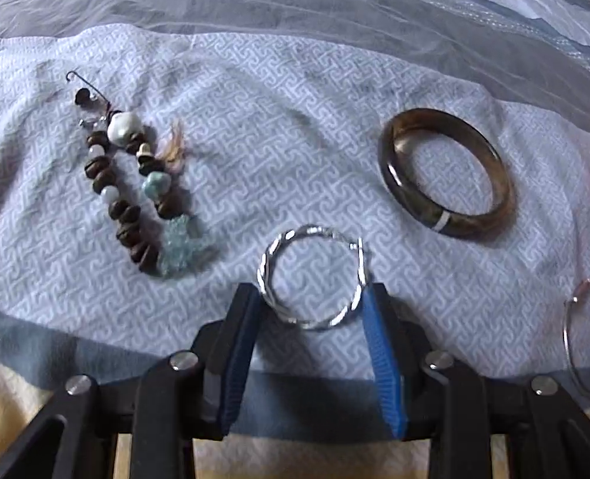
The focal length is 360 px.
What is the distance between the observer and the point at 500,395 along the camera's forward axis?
0.214 feet

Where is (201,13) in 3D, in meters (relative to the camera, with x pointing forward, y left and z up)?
(0.205, 0.066, 0.152)

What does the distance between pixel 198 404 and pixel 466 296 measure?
10.9cm

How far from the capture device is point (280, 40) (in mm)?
189

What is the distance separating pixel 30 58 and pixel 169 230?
17.0 centimetres

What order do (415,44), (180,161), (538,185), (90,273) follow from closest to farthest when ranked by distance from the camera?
(90,273) → (180,161) → (538,185) → (415,44)

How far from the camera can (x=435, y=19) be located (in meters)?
0.255

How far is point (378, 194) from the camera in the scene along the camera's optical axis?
15.0cm

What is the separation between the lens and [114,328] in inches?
4.44

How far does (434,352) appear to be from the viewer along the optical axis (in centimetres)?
8.1

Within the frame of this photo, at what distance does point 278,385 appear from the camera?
0.113m

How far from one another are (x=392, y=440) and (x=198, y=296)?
0.276 ft

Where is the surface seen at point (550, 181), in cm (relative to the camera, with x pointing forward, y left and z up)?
(17.7, -15.5, 3.1)

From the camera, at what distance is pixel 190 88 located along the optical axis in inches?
6.41

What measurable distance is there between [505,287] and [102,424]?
0.156m

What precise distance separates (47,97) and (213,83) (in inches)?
3.70

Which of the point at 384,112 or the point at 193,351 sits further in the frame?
the point at 384,112

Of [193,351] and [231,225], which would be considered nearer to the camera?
[193,351]

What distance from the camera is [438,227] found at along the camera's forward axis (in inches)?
5.77

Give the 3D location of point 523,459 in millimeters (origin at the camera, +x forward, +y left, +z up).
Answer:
(51, -44, -46)

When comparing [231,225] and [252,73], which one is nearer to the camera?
[231,225]

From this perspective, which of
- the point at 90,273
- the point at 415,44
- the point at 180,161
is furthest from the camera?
the point at 415,44

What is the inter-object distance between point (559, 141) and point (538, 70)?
0.112 metres
